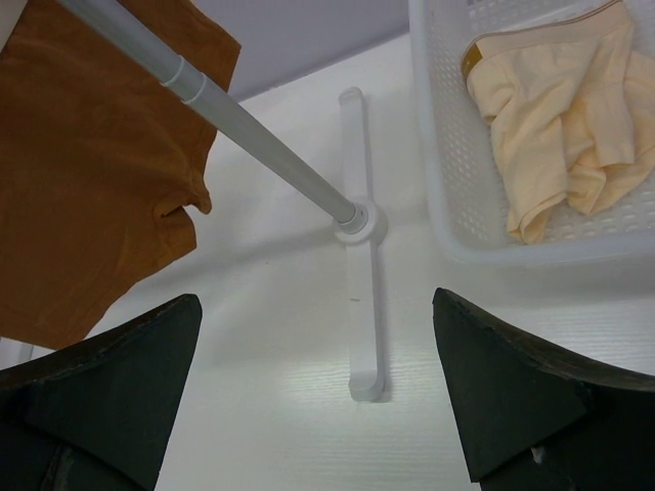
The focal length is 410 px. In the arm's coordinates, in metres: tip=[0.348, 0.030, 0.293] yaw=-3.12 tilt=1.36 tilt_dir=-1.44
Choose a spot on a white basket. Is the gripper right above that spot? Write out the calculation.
White basket: at (467, 198)
Where the gripper would land: (461, 384)
Error right in the image ≈ 0.039 m
Error up in the image ≈ 0.148 m
Image right, in the arm's axes = (cos(yaw), sin(yaw)) = (cos(-3.12), sin(-3.12)) = (-1.000, -0.022)
Image up, in the arm's axes = (-sin(yaw), cos(yaw)) = (0.022, -1.000)
Move = error right × image right + error up × image up = 0.039 × (-1.000, -0.022) + 0.148 × (0.022, -1.000) = (-0.036, -0.149) m
Target = tip + move = (0.348, 0.030) + (-0.036, -0.149) = (0.312, -0.119) m
Length of the move = √((-0.036)² + (-0.149)²) = 0.153 m
Lined up (within 0.02 m)? 0.153 ≥ 0.02, so no
